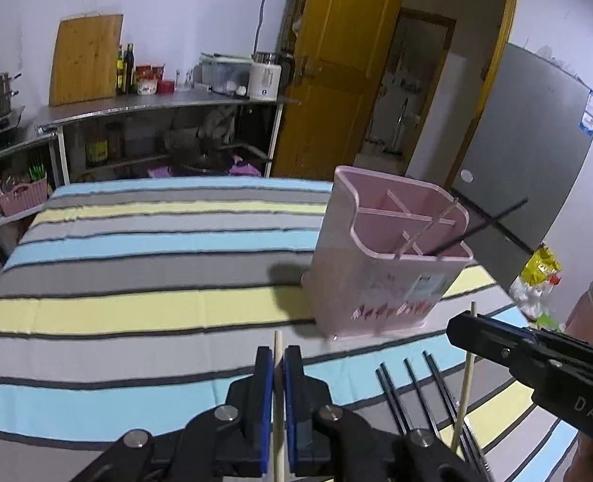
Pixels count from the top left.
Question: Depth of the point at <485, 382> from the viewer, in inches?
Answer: The camera is 10.6 in from the point at <485, 382>.

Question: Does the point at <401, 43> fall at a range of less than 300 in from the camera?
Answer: yes

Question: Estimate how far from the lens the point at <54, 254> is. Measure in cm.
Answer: 27.1 cm or so.

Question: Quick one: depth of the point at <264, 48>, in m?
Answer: It's 1.545 m away.

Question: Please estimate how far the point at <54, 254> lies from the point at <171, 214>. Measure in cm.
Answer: It comes to 17.6 cm.

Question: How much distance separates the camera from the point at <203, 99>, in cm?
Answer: I'd say 111.1 cm.

